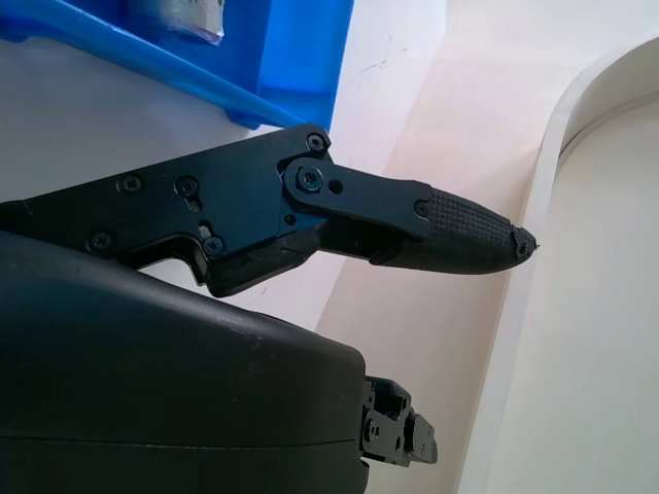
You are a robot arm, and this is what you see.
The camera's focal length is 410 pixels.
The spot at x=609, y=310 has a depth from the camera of 664 mm.
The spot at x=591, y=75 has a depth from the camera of 648 mm.
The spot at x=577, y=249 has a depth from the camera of 725 mm.
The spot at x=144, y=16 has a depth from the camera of 198 mm.
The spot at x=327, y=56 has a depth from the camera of 280 mm.
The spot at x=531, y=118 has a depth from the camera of 838 mm.
